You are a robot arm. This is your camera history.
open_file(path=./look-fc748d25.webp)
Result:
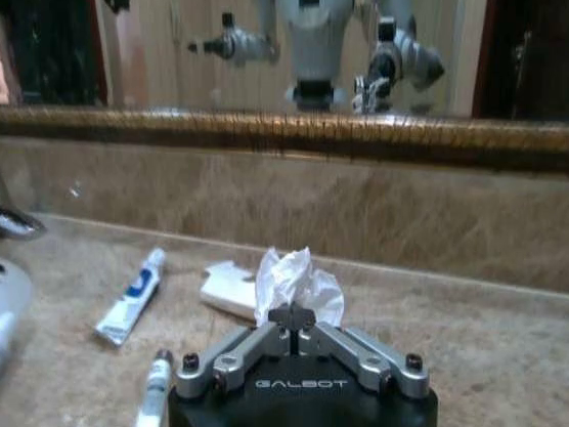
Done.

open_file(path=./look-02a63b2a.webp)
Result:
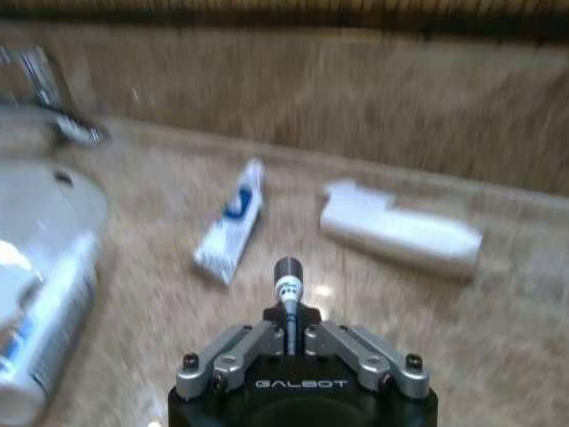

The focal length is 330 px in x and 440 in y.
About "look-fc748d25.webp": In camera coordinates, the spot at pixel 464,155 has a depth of 17.0 inches.
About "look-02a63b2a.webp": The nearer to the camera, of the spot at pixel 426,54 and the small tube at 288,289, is the small tube at 288,289.
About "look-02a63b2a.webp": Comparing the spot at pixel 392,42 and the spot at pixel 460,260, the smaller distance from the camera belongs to the spot at pixel 460,260.
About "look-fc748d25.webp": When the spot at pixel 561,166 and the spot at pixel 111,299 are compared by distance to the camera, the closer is the spot at pixel 561,166.
